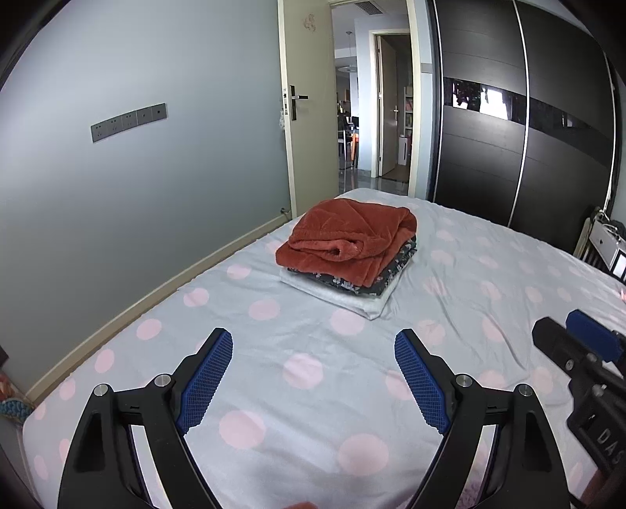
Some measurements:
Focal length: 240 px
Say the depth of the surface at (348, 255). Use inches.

about 17.6 in

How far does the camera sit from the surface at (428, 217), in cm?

about 88.7 cm

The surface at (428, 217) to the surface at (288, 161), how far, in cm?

about 108.6 cm

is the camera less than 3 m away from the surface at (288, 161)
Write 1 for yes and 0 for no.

1

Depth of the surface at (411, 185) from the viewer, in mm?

about 1847 mm

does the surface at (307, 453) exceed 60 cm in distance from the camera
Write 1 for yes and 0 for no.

0

